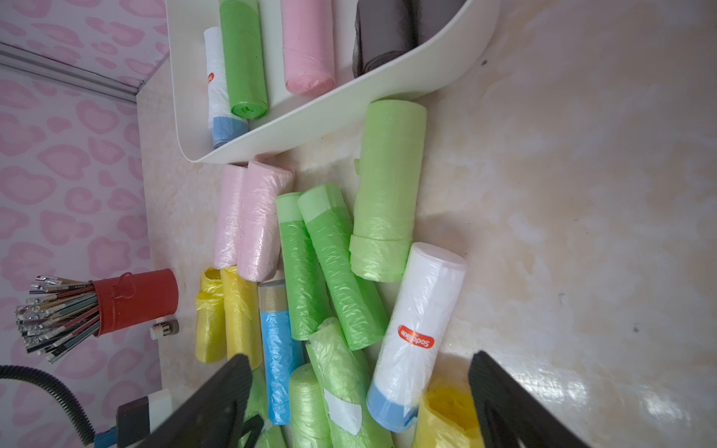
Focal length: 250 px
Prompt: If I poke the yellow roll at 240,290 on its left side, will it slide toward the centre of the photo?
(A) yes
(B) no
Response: A

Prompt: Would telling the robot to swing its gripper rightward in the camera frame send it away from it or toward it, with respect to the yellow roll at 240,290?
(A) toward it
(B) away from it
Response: B

